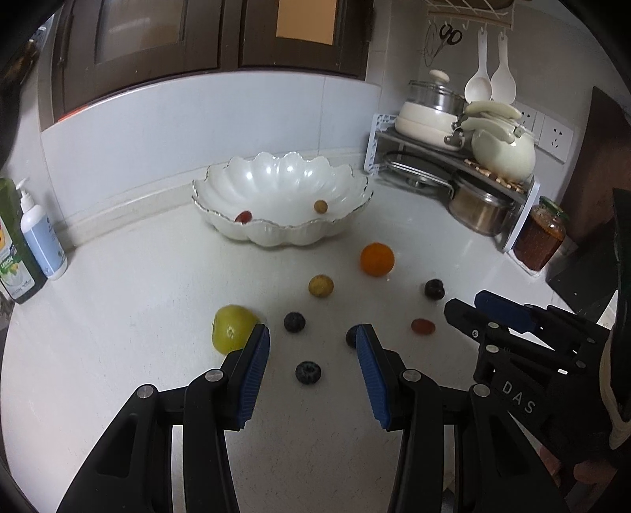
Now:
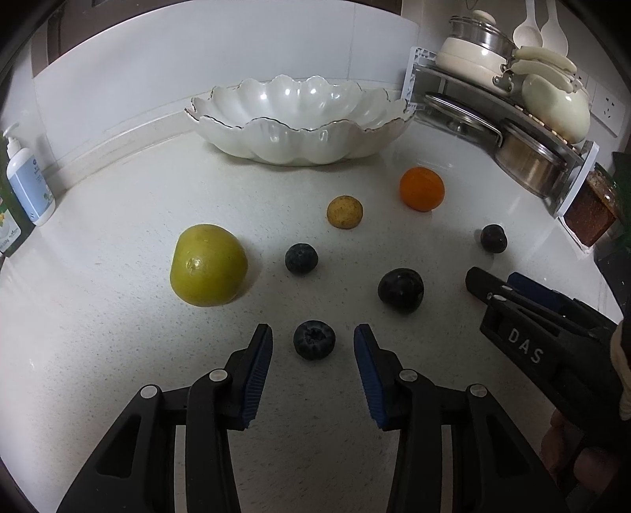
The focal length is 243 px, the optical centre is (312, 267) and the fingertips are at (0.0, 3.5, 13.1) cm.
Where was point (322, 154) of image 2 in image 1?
[302, 239]
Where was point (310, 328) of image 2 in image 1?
[305, 365]
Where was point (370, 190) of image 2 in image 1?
[339, 263]
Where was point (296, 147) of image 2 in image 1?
[283, 236]
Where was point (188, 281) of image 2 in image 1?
[228, 342]
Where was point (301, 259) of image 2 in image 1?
[295, 322]
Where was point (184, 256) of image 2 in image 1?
[224, 327]
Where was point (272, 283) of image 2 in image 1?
[276, 340]
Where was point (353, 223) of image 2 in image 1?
[327, 293]
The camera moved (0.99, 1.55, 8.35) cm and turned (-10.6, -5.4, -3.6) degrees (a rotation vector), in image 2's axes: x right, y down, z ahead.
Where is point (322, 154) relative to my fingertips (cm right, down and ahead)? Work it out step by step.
Same point in image 1: (302, 239)
Lens distortion: too large to triangulate
Depth ≈ 20.6 cm
Right of the camera ≈ 0.9 cm
Down from the camera ≈ -10.4 cm
From the fingertips = (right, down, depth) - fingertips = (0.9, -10.4, 20.6) - (0.0, 3.5, 13.1) = (0.9, -13.9, 7.5) cm
Between the fingers? no
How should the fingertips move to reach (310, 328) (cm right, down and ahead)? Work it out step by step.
Same point in image 1: (305, 365)
Lens distortion: too large to triangulate
Depth ≈ 12.6 cm
Right of the camera = (x - centre x) · depth / focal length = (310 - 312) · 12.6 / 243 = -0.1 cm
Down from the camera = (y - centre y) · depth / focal length = (328 - 267) · 12.6 / 243 = 3.2 cm
From the fingertips = (right, down, depth) - fingertips = (-0.1, 3.2, 12.6) - (0.0, 3.5, 13.1) = (-0.1, -0.3, -0.5) cm
Between the fingers? yes
